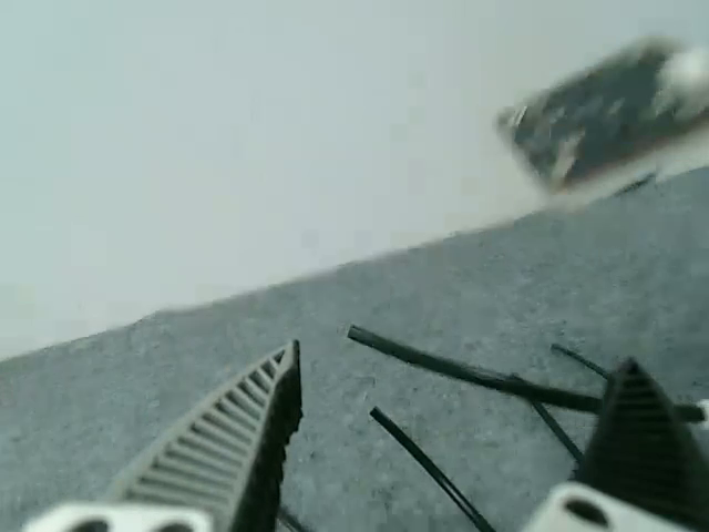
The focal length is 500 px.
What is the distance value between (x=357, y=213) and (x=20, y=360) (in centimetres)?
34.5

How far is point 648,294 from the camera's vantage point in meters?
0.354

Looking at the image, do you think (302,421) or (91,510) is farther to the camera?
(302,421)

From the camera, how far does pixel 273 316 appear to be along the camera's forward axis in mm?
466

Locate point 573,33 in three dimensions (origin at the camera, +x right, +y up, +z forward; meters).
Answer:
(0.198, 0.209, 0.450)

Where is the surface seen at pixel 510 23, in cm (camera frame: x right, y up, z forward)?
(13.7, 21.0, 43.5)

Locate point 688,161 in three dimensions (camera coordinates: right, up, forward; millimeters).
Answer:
(350, 110, 521)

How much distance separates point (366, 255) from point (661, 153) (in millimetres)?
327

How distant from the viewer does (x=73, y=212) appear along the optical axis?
16.60 inches

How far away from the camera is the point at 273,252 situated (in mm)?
475

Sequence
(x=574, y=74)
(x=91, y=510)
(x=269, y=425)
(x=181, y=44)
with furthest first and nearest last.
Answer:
1. (x=574, y=74)
2. (x=181, y=44)
3. (x=269, y=425)
4. (x=91, y=510)

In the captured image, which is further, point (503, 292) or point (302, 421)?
point (503, 292)

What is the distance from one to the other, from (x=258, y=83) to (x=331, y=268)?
18.3 centimetres

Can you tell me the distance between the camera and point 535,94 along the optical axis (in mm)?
467

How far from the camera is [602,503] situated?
71 millimetres

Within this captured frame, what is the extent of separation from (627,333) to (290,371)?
0.944 feet

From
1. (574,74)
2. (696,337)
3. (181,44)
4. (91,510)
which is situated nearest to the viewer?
(91,510)

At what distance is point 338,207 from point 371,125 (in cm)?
8.0

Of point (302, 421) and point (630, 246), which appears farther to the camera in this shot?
point (630, 246)

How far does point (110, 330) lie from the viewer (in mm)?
474

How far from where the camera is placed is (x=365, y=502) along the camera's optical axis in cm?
27.0

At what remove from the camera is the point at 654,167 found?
525 millimetres

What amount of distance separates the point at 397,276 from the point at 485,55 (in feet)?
0.690
